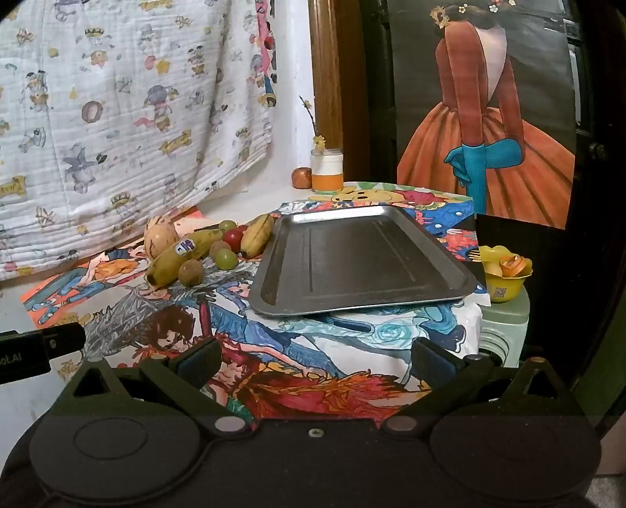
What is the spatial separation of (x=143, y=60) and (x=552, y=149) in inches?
40.58

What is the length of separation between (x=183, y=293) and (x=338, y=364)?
17.9cm

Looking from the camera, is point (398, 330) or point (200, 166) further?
point (200, 166)

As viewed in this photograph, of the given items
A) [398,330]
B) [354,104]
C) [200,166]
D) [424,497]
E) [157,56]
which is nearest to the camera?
[424,497]

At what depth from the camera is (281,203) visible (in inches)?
25.03

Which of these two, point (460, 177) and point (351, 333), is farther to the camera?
point (460, 177)

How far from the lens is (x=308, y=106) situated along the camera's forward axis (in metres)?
0.73

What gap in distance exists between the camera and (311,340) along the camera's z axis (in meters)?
0.21

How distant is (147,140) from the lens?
0.38 meters

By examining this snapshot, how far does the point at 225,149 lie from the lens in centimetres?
54.8

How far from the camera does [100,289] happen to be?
0.29 meters

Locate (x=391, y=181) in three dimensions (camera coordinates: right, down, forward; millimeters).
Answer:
(253, -299, 934)

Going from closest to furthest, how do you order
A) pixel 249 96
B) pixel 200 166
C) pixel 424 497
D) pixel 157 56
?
1. pixel 424 497
2. pixel 157 56
3. pixel 200 166
4. pixel 249 96

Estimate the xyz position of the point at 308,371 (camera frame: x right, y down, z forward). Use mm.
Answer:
(-5, 66, 182)

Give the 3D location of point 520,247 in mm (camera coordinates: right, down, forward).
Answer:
(664, -72, 785)

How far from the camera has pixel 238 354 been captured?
0.20m

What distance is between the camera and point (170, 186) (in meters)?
0.45

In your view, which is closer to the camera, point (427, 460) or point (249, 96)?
point (427, 460)

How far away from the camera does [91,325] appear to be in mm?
210

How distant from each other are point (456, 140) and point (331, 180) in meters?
0.44

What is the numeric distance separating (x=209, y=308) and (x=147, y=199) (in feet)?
0.98

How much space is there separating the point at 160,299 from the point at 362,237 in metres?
0.27

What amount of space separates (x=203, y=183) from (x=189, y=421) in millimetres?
549
